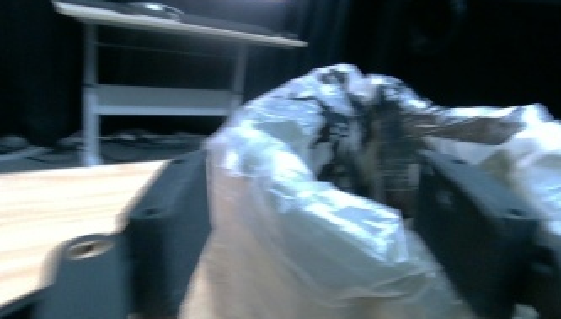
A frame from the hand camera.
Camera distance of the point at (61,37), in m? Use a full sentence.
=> From the viewpoint of this photo, the point at (61,37) is 1.646 meters away.
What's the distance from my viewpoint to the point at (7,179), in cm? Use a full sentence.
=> The distance from the camera to the point at (7,179) is 42.8 centimeters.
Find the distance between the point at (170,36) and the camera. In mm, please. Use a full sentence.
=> The estimated depth of the point at (170,36) from the camera is 1872 millimeters.
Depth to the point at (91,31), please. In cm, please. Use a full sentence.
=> In this image, the depth of the point at (91,31) is roughly 150.6 centimeters.
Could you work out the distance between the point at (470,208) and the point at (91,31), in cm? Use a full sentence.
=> As the crow flies, the point at (470,208) to the point at (91,31) is 173.9 centimeters.
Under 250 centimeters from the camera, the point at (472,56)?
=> Yes
